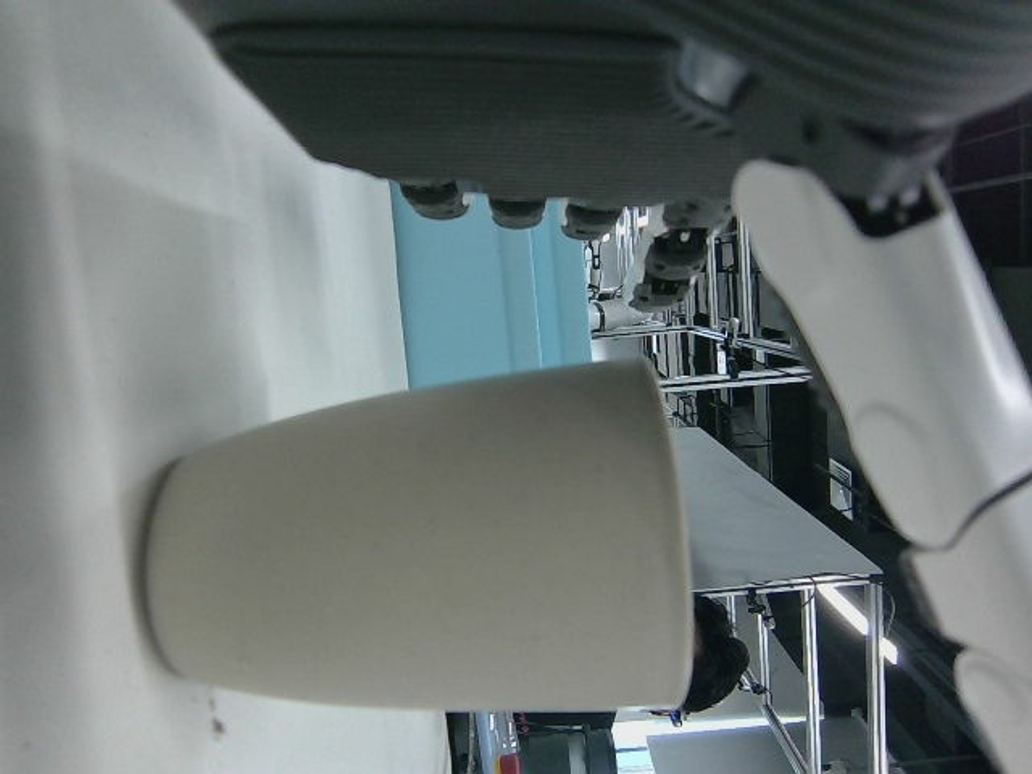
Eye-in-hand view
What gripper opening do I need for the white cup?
6.1 centimeters
